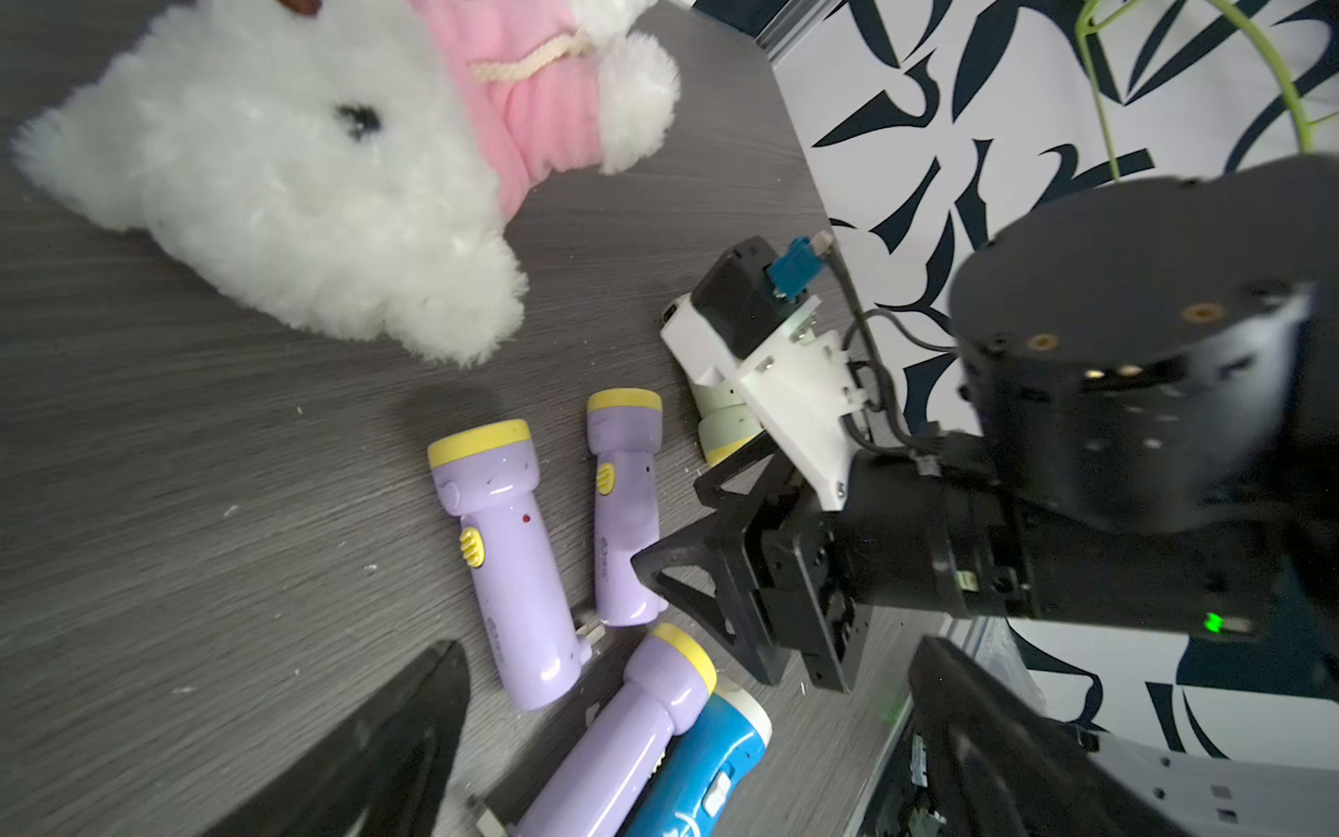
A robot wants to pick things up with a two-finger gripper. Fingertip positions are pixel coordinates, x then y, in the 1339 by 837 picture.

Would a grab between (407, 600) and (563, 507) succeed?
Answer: Yes

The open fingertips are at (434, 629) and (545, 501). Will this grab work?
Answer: Yes

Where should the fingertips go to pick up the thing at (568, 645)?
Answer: [[405, 603], [568, 520]]

